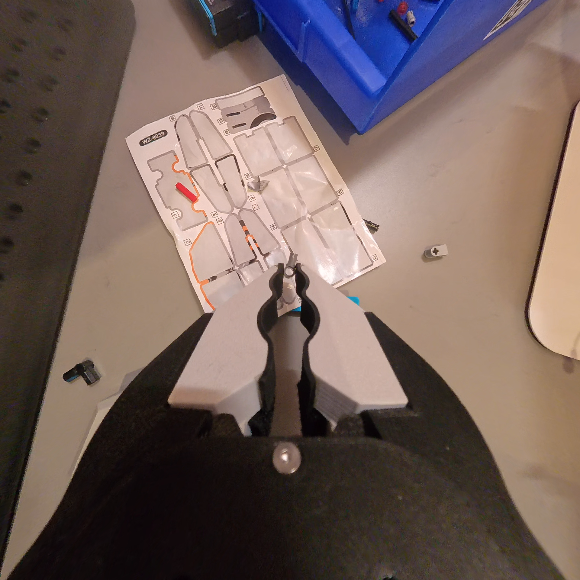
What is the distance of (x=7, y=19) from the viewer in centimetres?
15.9

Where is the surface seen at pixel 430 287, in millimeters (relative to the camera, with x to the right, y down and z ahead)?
(108, -2, 187)

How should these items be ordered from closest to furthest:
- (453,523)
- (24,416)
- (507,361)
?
(453,523)
(24,416)
(507,361)

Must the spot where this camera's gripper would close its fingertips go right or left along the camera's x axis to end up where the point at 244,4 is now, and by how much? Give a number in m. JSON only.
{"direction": "left", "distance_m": 0.033}

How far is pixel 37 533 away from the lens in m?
0.156

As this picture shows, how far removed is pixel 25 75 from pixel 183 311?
0.183m

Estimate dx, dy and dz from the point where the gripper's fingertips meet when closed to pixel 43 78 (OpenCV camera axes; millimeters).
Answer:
(-161, -123, 6)

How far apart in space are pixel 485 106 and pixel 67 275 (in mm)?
344

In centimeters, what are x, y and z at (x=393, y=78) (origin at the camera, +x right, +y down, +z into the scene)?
(5.4, -10.9, 12.5)

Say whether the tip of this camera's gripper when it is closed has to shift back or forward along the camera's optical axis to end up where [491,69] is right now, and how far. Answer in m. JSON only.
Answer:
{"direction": "forward", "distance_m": 0.050}

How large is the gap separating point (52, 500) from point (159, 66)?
0.312 metres

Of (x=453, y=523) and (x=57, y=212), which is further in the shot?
(x=57, y=212)

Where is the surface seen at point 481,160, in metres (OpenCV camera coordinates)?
(0.155, -0.105, 0.197)

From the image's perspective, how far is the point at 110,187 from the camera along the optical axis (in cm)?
17.5

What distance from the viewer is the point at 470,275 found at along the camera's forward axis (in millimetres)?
190

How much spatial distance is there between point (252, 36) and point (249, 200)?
0.433ft

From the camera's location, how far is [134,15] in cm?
18.5

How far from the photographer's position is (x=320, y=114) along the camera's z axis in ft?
0.625

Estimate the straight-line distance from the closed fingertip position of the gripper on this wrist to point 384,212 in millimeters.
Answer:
93

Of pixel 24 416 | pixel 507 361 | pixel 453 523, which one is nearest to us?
pixel 453 523

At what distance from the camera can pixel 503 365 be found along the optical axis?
18.6 centimetres

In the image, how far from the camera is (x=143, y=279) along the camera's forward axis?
0.567 ft

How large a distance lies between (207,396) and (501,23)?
300mm

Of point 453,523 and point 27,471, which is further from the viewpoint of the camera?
point 27,471

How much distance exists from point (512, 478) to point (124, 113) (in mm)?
394

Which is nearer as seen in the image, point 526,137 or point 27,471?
point 27,471

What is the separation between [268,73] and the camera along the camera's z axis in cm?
19.0
